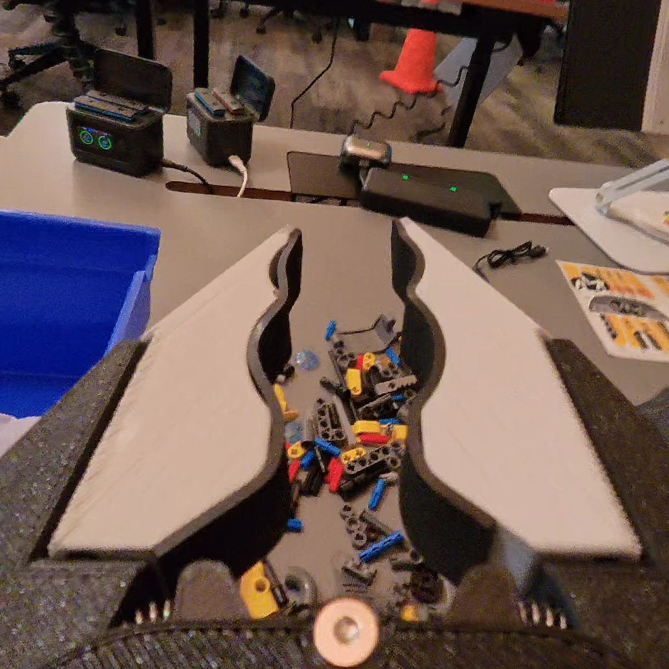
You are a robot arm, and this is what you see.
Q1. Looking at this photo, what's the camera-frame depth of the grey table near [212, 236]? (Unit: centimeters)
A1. The grey table near [212, 236] sits 45.6 cm from the camera.

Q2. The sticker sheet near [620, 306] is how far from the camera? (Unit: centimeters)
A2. The range from the camera to the sticker sheet near [620, 306] is 47.4 cm.

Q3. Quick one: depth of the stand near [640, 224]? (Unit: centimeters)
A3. The stand near [640, 224] lies at roughly 58.4 cm from the camera.

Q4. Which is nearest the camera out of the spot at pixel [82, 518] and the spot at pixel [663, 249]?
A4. Of the spot at pixel [82, 518] and the spot at pixel [663, 249], the one in front from the camera's view is the spot at pixel [82, 518].

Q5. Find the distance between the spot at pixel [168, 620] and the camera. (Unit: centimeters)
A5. The camera is separated from the spot at pixel [168, 620] by 6.8 cm.

